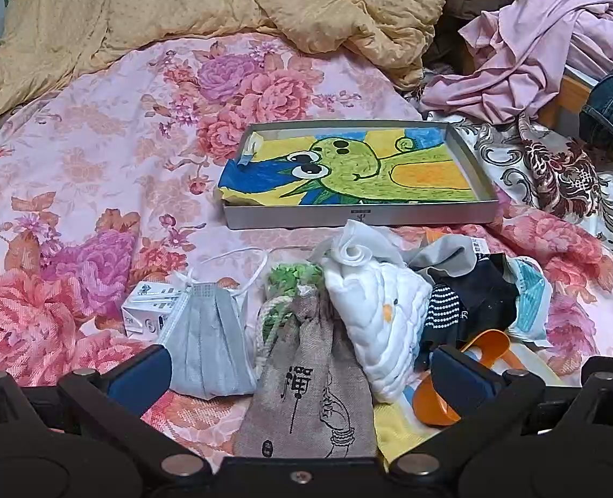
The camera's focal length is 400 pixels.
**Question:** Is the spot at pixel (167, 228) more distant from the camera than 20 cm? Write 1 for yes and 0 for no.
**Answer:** 1

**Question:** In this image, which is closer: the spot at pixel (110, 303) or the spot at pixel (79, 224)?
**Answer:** The spot at pixel (110, 303)

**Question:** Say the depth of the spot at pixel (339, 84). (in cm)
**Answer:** 78.3 cm

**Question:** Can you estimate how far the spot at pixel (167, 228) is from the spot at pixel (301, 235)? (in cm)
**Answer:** 16.8 cm

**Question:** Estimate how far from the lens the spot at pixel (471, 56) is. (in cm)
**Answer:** 81.8 cm

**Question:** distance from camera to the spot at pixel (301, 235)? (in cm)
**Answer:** 50.2 cm

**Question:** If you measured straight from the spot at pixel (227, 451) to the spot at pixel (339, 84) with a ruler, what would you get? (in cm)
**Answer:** 72.0 cm

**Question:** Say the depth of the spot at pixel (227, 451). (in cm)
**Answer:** 27.6 cm

